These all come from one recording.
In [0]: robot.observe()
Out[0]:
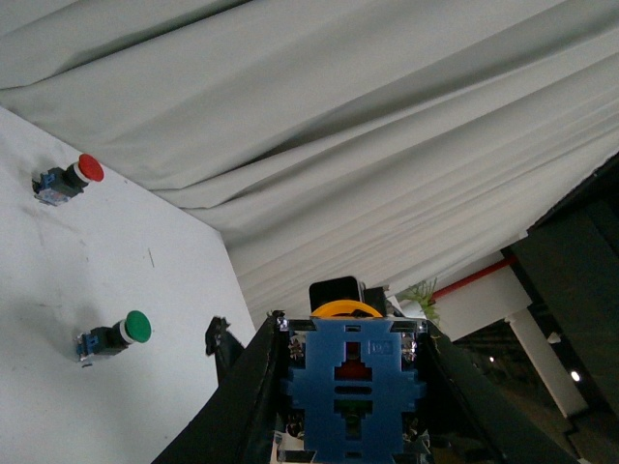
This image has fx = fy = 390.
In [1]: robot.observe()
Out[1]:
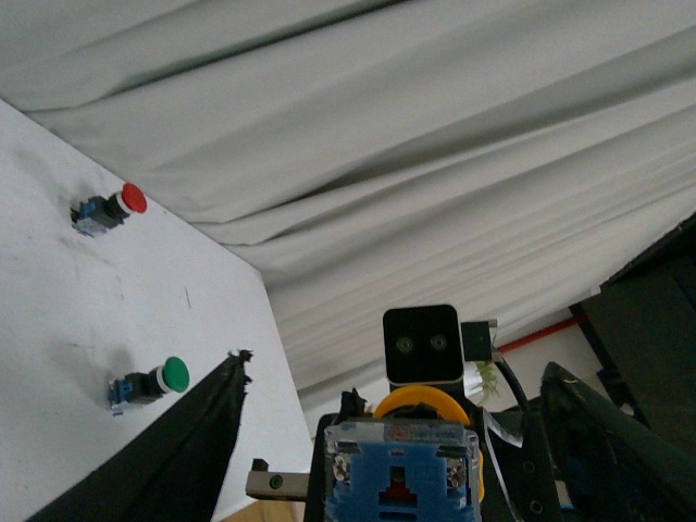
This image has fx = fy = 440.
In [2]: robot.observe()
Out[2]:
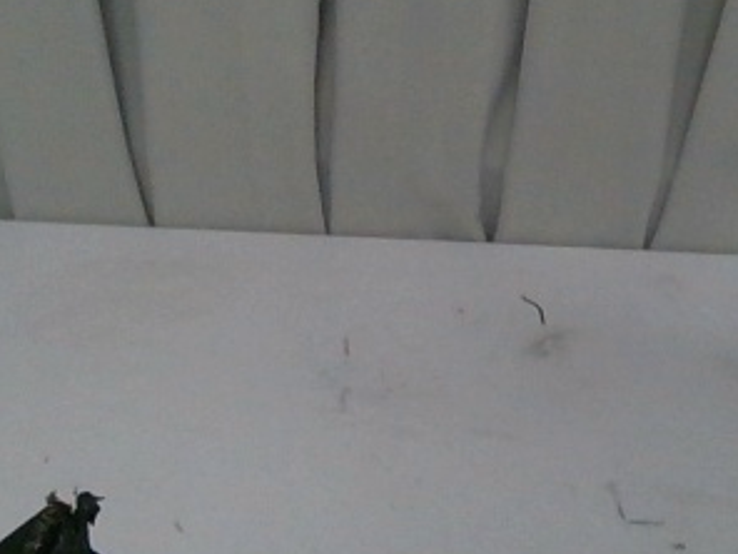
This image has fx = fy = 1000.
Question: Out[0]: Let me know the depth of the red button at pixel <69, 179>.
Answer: 47.3 cm.

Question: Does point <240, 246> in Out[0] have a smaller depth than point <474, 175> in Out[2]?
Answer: No.

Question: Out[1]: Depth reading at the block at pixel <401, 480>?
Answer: 9.6 cm.

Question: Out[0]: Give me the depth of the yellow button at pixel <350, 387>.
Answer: 8.4 cm.

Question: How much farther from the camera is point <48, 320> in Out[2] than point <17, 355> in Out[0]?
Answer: 24.6 cm.

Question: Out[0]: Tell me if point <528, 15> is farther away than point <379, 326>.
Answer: Yes.

